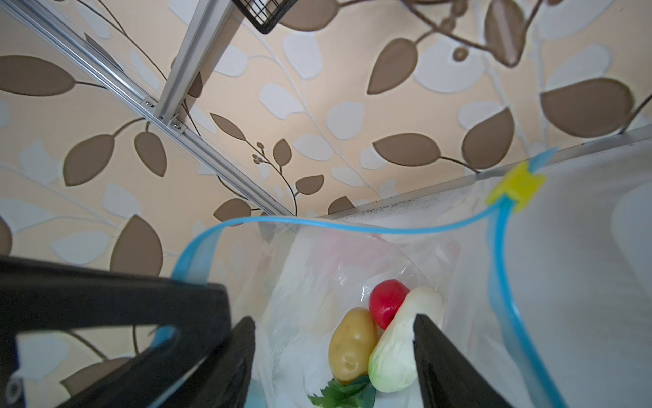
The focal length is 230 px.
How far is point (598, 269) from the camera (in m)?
0.222
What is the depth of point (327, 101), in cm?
38.3
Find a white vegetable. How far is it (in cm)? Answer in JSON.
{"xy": [392, 364], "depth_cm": 23.7}
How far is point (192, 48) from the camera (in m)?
0.352
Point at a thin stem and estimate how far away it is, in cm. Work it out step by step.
Pixel: (442, 157)
Edge pixels: (441, 156), (479, 171)
Apparent span = √((479 - 441)² + (171 - 156)²) = 41 px
True span ≈ 6.9 cm
Depth = focal length · true span / apparent span = 230 · 6.9 / 41 = 38.7 cm
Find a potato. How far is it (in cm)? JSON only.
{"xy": [354, 339], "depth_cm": 29.2}
